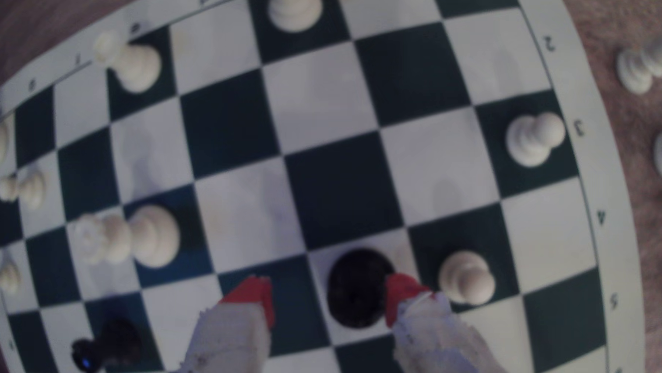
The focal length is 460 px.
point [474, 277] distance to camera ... 133 millimeters
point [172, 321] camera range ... 167 millimeters
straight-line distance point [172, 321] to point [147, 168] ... 63 millimeters
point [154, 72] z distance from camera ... 172 millimeters
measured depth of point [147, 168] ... 172 millimeters
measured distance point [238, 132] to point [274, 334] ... 78 millimeters
